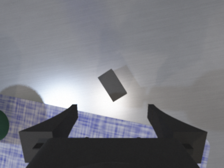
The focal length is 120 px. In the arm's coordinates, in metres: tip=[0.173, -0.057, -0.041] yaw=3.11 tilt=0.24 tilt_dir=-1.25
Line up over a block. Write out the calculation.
Block: pixel (112, 85)
Spot straight below the gripper: (115, 103)
Offset right in the image ≈ -0.002 m
Offset up in the image ≈ 0.029 m
Image right, in the arm's axes = (cos(yaw), sin(yaw)) = (cos(3.11), sin(3.11)) = (-1.000, 0.032)
Image up, in the arm's axes = (-sin(yaw), cos(yaw)) = (-0.032, -1.000)
Move = offset right × image right + offset up × image up = -0.002 × (-1.000, 0.032) + 0.029 × (-0.032, -1.000) = (0.001, -0.029) m
New position = tip + move = (0.173, -0.057) + (0.001, -0.029) = (0.174, -0.086) m
Length of the move = √(0.001² + (-0.029)²) = 0.029 m
Already lined up (within 0.02 m)? 0.029 ≥ 0.02, so no
